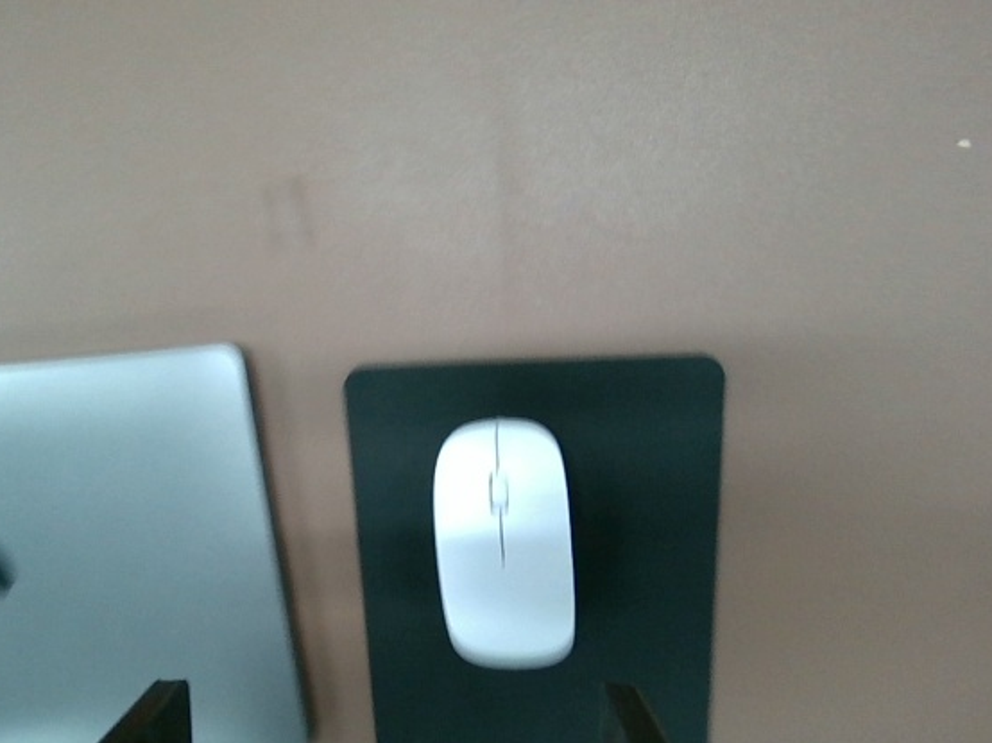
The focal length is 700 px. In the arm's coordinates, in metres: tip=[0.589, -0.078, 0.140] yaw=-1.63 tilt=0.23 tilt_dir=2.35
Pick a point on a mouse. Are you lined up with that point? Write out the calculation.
Mouse: at (504, 559)
Where the gripper would land: (464, 504)
Offset right in the picture ≈ 0.017 m
Offset up in the picture ≈ -0.022 m
Picture right, in the arm's axes = (cos(yaw), sin(yaw)) = (cos(-1.63), sin(-1.63)) = (-0.059, -0.998)
Picture up, in the arm's axes = (-sin(yaw), cos(yaw)) = (0.998, -0.059)
Move = offset right · picture right + offset up · picture up = 0.017 · (-0.059, -0.998) + (-0.022) · (0.998, -0.059) = (-0.023, -0.016) m
Target = tip + move = (0.589, -0.078) + (-0.023, -0.016) = (0.566, -0.094) m
Length of the move = √((-0.023)² + (-0.016)²) = 0.028 m
Lined up (within 0.02 m)? 0.028 ≥ 0.02, so no
